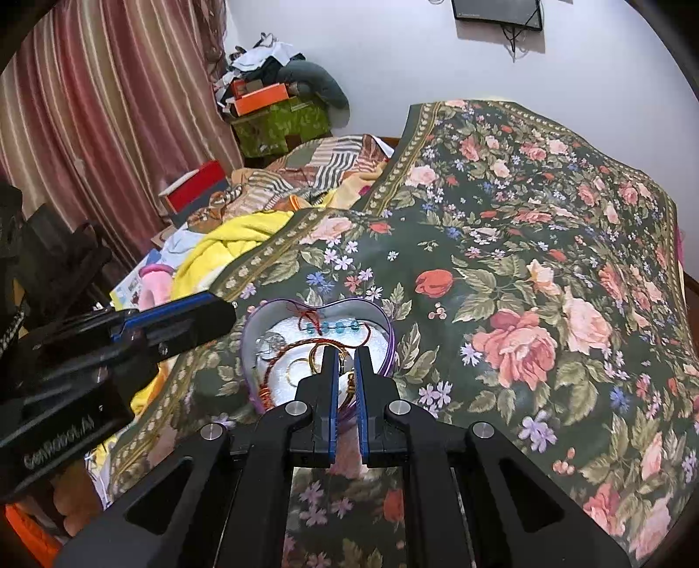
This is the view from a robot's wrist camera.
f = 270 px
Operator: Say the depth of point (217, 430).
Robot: 6.2 centimeters
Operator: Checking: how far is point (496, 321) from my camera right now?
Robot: 15.6 centimeters
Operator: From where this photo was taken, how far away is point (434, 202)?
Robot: 38.4 centimeters
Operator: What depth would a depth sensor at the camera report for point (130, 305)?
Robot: 60.1 centimeters
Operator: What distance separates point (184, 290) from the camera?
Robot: 37.0 centimeters
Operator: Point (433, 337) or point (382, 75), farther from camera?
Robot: point (382, 75)
